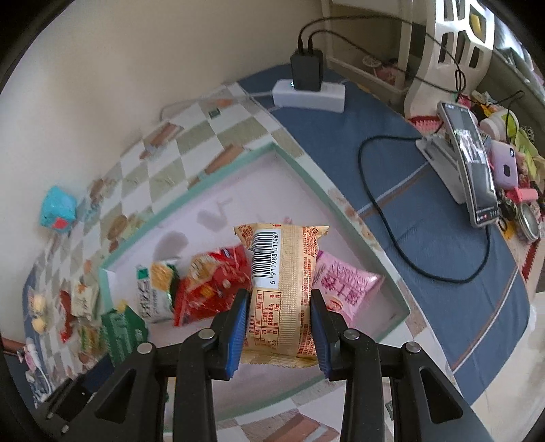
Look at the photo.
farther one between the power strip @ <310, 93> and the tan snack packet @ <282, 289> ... power strip
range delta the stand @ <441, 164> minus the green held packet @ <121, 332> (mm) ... 88
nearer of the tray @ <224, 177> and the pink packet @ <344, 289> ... pink packet
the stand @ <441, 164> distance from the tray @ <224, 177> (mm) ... 291
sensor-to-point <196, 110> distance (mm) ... 326
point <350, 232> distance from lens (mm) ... 186
